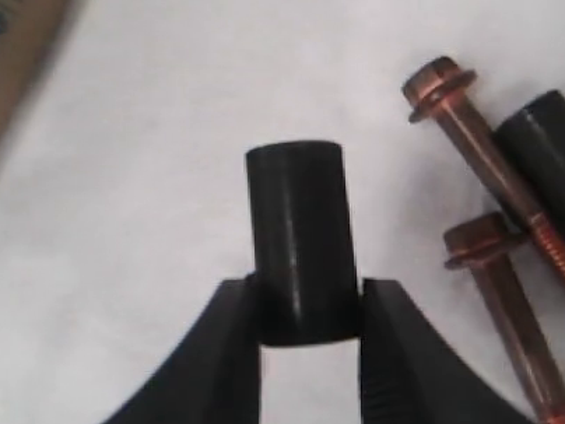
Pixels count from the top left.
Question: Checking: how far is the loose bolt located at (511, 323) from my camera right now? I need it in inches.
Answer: Roughly 6.7 inches.

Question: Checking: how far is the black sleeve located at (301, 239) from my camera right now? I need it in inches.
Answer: Roughly 4.5 inches.

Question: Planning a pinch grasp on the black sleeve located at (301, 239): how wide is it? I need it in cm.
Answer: 1.7 centimeters

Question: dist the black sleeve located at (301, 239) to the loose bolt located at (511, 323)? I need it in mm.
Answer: About 81 millimeters.

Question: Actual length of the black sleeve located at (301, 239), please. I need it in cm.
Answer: close to 3.4 centimeters

